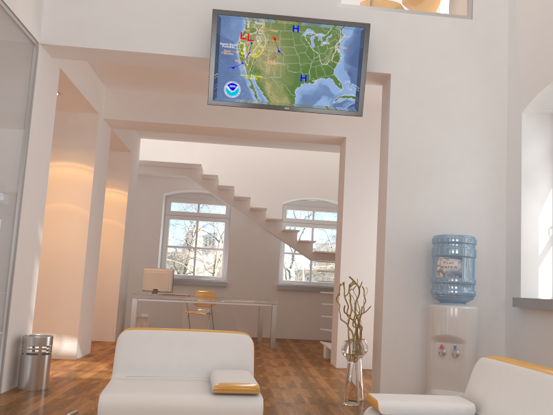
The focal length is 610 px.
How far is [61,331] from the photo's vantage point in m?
7.32

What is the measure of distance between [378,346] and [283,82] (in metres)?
2.49

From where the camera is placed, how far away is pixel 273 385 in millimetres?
6045

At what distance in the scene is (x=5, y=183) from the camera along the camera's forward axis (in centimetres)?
493

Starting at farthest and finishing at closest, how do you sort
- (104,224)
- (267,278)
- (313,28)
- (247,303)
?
1. (267,278)
2. (247,303)
3. (104,224)
4. (313,28)

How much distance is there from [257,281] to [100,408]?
27.3 ft

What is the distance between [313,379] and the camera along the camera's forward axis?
6.62m

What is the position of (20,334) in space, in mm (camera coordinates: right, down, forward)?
(-2239, 1111, 5407)

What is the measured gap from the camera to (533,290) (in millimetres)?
5099

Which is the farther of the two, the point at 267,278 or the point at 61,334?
the point at 267,278

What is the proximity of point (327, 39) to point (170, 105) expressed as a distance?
10.4 ft

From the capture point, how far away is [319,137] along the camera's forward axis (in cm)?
813

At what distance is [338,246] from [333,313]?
908 mm

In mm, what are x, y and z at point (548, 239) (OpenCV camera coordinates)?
(2358, 276, 5165)

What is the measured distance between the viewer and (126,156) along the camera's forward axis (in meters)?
9.87

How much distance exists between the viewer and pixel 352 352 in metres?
5.22

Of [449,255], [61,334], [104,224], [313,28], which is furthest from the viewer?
[104,224]

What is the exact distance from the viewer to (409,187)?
17.9ft

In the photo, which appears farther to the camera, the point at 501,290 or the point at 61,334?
the point at 61,334

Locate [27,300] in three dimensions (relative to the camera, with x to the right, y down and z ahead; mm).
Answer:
(-2228, 836, 5525)

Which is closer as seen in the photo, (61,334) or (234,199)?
(61,334)

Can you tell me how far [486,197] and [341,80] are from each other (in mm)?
1705

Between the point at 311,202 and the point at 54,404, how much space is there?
8.05 meters
